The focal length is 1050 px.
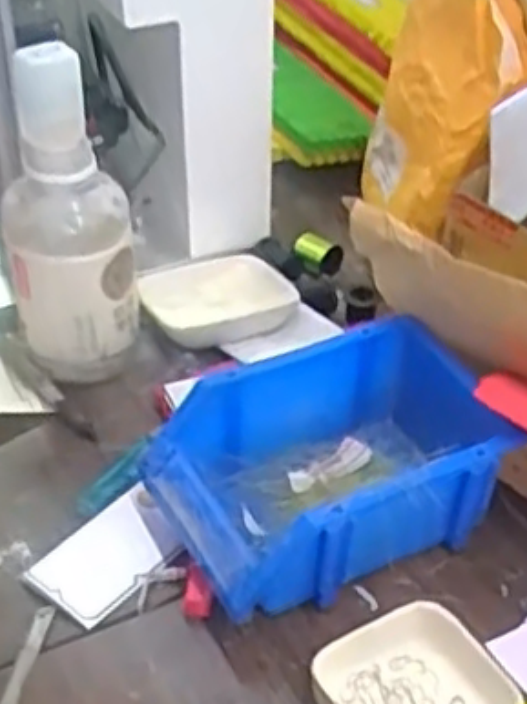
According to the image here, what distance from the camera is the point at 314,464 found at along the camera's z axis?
609 mm

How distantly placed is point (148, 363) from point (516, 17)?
12.74 inches

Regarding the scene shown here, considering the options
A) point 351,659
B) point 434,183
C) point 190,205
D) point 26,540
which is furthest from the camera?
point 190,205

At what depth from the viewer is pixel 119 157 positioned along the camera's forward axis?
799mm

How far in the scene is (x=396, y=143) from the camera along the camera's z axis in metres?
0.741

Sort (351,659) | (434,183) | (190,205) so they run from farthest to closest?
(190,205) > (434,183) > (351,659)

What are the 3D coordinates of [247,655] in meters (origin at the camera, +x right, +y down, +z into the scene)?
(-0.009, 0.154, 0.521)

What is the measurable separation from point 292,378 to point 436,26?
0.740 feet

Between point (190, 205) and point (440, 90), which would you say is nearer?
point (440, 90)

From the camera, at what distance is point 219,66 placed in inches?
27.47

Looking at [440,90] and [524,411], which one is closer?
[524,411]

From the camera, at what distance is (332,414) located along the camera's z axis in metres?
0.628

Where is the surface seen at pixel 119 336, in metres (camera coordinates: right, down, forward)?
(-0.093, -0.009, 0.696)

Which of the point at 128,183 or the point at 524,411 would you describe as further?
the point at 128,183

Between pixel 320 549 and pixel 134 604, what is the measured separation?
0.111 meters

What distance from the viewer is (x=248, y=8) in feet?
2.202

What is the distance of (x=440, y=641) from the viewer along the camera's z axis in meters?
0.523

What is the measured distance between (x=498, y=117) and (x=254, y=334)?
0.850 ft

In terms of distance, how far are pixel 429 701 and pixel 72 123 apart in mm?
372

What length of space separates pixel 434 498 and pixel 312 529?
79 millimetres

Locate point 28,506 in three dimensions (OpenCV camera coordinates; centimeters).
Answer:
(-14.0, 9.2, 62.9)

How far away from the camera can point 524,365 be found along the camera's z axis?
566 millimetres

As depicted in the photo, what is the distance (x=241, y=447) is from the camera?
60.4 centimetres
